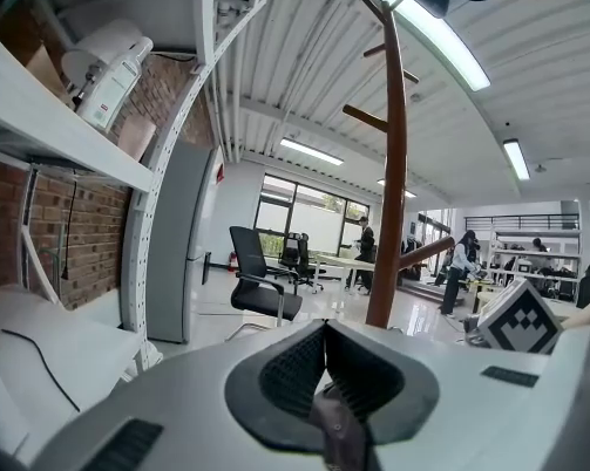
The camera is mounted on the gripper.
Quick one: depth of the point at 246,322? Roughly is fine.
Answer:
Somewhere near 6 ft.
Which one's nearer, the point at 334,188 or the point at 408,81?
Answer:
The point at 408,81, I think.
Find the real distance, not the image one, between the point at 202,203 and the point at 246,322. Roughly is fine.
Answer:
Straight line: 4 ft.
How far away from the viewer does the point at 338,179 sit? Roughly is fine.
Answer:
It's 14 ft away.
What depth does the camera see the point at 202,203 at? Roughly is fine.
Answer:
4 ft, roughly.
